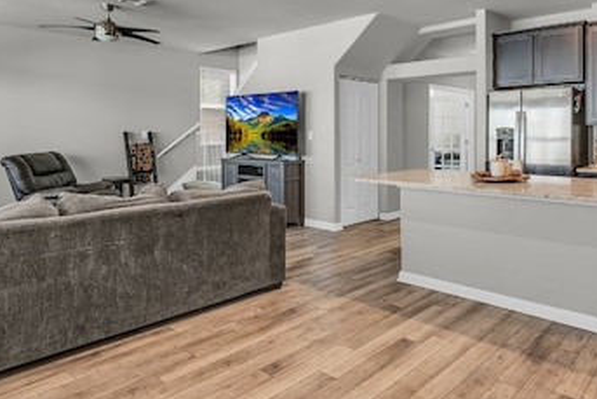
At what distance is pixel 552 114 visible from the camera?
15.0 ft

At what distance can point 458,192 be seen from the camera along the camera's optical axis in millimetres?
3324

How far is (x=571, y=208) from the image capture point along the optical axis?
9.66 ft

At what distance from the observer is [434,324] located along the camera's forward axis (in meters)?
3.19

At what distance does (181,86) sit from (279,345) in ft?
20.6

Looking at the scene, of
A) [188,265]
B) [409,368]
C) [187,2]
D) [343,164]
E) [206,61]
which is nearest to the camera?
[409,368]

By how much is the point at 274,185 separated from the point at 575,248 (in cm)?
416

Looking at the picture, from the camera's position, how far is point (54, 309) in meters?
2.95

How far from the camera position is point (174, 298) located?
3437mm

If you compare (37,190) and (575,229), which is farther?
(37,190)

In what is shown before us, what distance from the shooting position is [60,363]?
9.83 feet

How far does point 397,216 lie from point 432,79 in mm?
2155

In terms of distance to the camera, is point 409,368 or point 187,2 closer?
point 409,368

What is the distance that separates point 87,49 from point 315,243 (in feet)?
15.4

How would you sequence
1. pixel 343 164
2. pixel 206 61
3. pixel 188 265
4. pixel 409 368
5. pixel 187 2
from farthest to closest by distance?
pixel 206 61 > pixel 343 164 > pixel 187 2 > pixel 188 265 > pixel 409 368

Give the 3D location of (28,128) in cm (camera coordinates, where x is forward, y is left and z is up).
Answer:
(692, 372, 107)

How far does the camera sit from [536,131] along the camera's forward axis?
4.71 meters

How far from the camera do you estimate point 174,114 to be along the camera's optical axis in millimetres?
8236

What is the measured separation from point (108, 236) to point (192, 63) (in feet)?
19.3

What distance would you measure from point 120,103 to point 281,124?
9.43ft

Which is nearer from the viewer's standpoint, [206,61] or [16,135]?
[16,135]

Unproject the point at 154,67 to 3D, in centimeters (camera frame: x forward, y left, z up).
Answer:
(790, 239, 228)

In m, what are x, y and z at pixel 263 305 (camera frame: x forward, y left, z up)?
(3.68, 0.23, -0.77)
